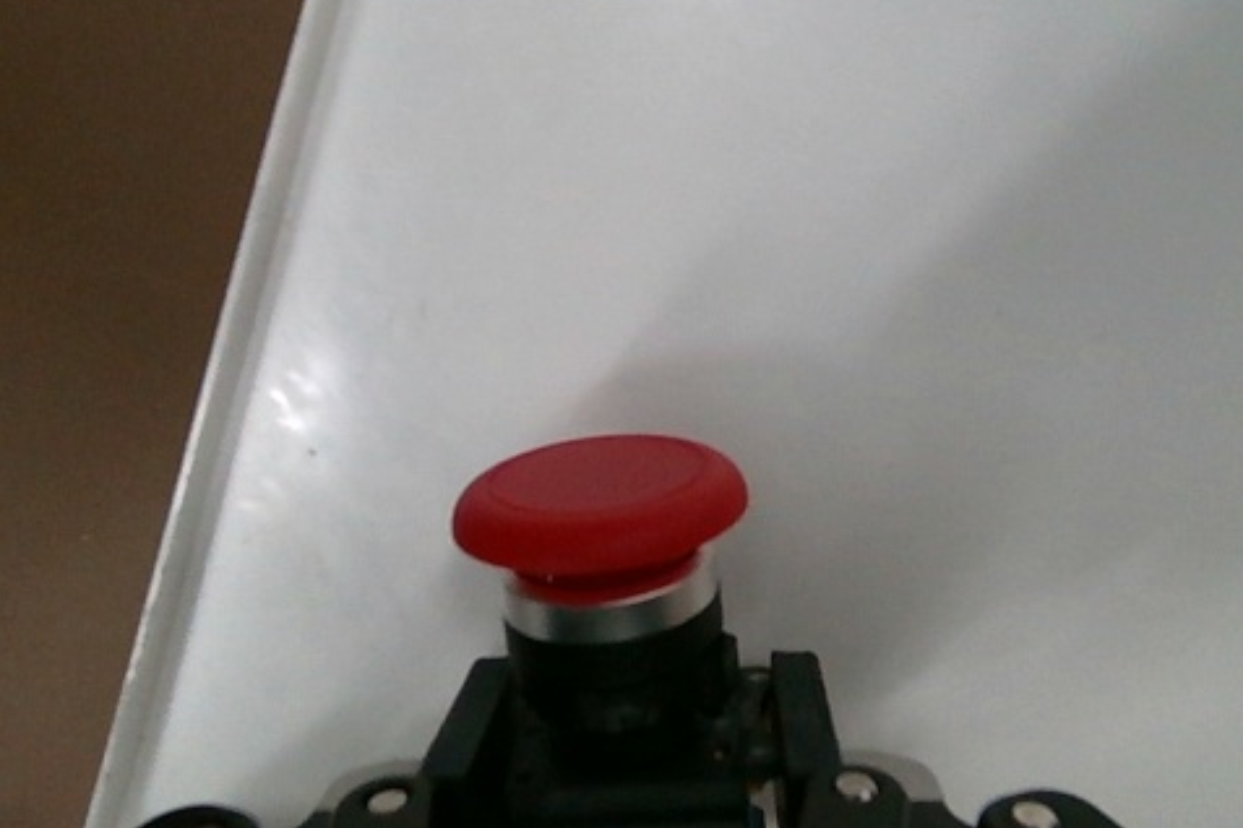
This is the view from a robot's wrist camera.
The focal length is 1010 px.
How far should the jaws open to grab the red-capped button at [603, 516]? Around 3.8 cm
